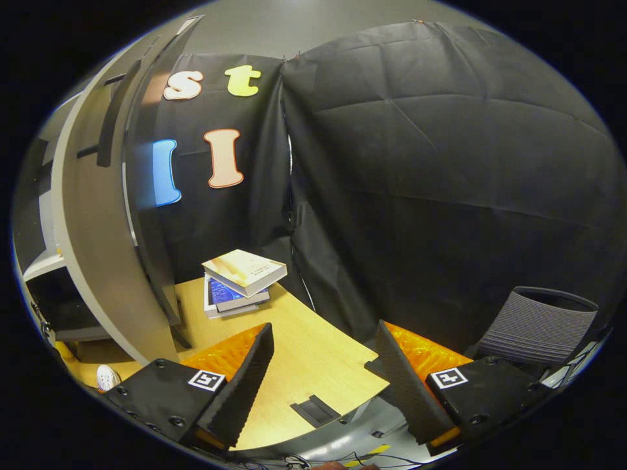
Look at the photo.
Query: Camera distance of the spot at column 332, row 353 (cm)?
Result: Somewhere near 41.0 centimeters.
Query: What distance is the spot at column 212, row 235 from the camera at (cm)?
Result: It's 79.0 centimeters away.
Query: From this vantage point, how far off is the spot at column 362, row 387 (cm)?
Result: Looks like 30.6 centimeters.
Query: At what distance from the camera does the spot at column 480, row 256 appear (cm)?
Result: Roughly 43.2 centimeters.
Query: Let me know the depth of the spot at column 308, row 369. Give it in cm.
Result: Around 36.4 centimeters.
